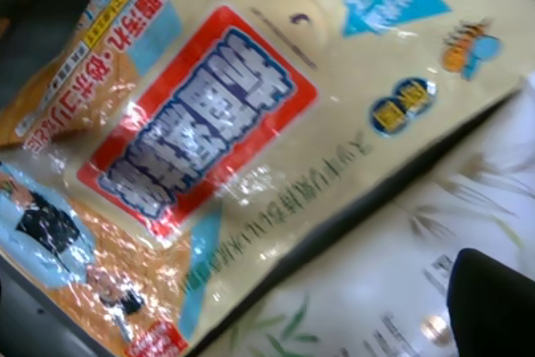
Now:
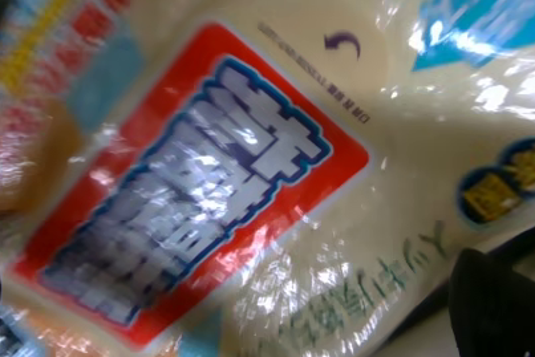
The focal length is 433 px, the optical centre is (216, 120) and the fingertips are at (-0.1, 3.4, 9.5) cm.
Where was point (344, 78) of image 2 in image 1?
[302, 42]
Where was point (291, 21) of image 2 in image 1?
[270, 6]
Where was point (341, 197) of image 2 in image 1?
[300, 119]
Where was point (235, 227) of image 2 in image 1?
[234, 142]
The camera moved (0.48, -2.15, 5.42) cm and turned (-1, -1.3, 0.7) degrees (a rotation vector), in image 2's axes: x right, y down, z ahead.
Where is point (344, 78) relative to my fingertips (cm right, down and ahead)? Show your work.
Match in image 1: (302, 42)
Lens distortion: small
With the camera's turn undone = (302, 42) rotated by (1, 1.3, -0.7) degrees = (312, 33)
Shift in y = 33 - 78 = -45 px
Pixels from centre = 33 - 120 = -87 px
Depth = (focal length × move down - pixels from centre × move ahead) / shift = (433 × (-2.15) - (-87) × 5.42) / (-45) = (-930.95 - (-471.54)) / (-45) = -459.41 / (-45) = 10.2 cm
Right of the camera = (x - centre x) × depth / focal length = (344 - 216) × 10.2 / 433 = 3.0 cm
Down from the camera = (y - centre y) × depth / focal length = (78 - 120) × 10.2 / 433 = -1.0 cm
From the fingertips = (right, down, depth) - fingertips = (3.0, -1.0, 10.2) - (-0.1, 3.4, 9.5) = (3.1, -4.4, 0.7) cm
Between the fingers? no
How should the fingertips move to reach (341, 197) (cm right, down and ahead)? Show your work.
Match in image 1: (300, 119)
Lens distortion: small
With the camera's turn undone = (300, 119) rotated by (1, 1.3, -0.7) degrees = (310, 110)
Shift in y = 110 - 197 = -87 px
Pixels from centre = 110 - 120 = -10 px
Depth = (focal length × move down - pixels from centre × move ahead) / shift = (433 × (-2.15) - (-10) × 5.42) / (-87) = (-930.95 - (-54.2)) / (-87) = -876.75 / (-87) = 10.1 cm
Right of the camera = (x - centre x) × depth / focal length = (341 - 216) × 10.1 / 433 = 2.9 cm
Down from the camera = (y - centre y) × depth / focal length = (197 - 120) × 10.1 / 433 = 1.8 cm
From the fingertips = (right, down, depth) - fingertips = (2.9, 1.8, 10.1) - (-0.1, 3.4, 9.5) = (3.0, -1.6, 0.6) cm
Between the fingers? maybe
